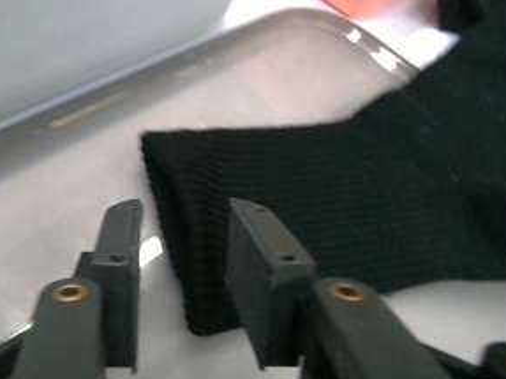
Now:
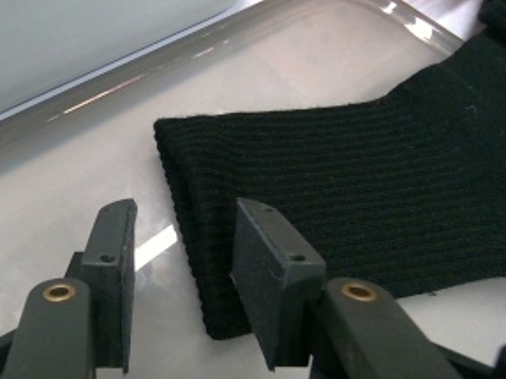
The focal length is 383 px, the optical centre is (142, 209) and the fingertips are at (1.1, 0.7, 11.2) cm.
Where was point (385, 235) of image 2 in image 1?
[348, 242]
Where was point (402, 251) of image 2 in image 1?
[363, 257]
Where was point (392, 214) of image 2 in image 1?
[354, 223]
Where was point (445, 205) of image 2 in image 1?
[401, 216]
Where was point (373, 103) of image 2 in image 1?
[340, 123]
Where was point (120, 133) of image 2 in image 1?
[105, 146]
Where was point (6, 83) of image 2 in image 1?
out of view
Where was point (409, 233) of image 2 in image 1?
[370, 241]
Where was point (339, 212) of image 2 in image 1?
[308, 221]
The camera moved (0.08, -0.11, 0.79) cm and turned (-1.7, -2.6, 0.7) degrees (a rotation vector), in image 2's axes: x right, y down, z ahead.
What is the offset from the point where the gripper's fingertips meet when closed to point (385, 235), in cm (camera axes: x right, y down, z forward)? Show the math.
Same point in image 1: (348, 242)
Lens distortion: small
With the camera's turn undone = (348, 242) rotated by (1.7, 2.6, -0.7) degrees = (371, 229)
Shift in x = 371 - 385 = -14 px
Pixels from centre = 371 - 142 = 229 px
Depth = (focal length * move right - pixels from centre * move ahead) / shift = (383 * 0.08 - 229 * 0.79) / (-14) = (30.64 - 180.91) / (-14) = -150.27 / (-14) = 10.7 cm
Right of the camera = (x - centre x) * depth / focal length = (385 - 142) * 10.7 / 383 = 6.8 cm
Down from the camera = (y - centre y) * depth / focal length = (235 - 209) * 10.7 / 383 = 0.7 cm
Offset = (right, down, depth) - fingertips = (6.8, 0.7, 10.7) - (1.1, 0.7, 11.2) = (5.7, 0.0, -0.5) cm
If I closed now, would that point be between the fingertips? no
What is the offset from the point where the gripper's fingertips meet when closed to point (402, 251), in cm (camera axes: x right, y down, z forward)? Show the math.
Same point in image 1: (363, 257)
Lens distortion: small, but the parallax is too slight for a reliable depth
Depth by eye: about 10.6 cm
Right of the camera = (x - centre x) * depth / focal length = (402 - 142) * 10.6 / 383 = 7.2 cm
Down from the camera = (y - centre y) * depth / focal length = (251 - 209) * 10.6 / 383 = 1.2 cm
Offset = (right, down, depth) - fingertips = (7.2, 1.2, 10.6) - (1.1, 0.7, 11.2) = (6.1, 0.5, -0.6) cm
If I closed now, would that point be between the fingertips? no
